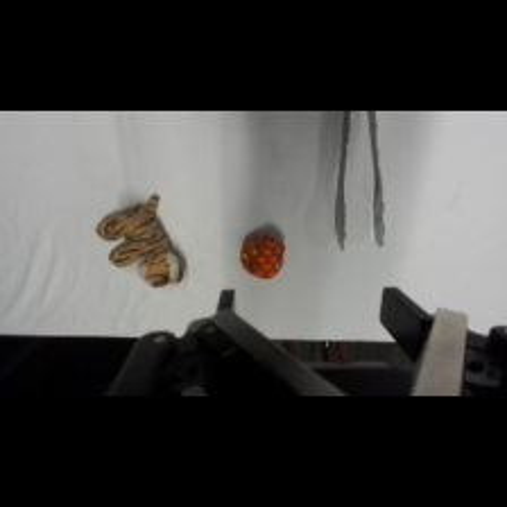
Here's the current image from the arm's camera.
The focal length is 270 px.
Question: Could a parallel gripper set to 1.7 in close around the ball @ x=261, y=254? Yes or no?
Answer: no

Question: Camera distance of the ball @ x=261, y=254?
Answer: about 0.389 m

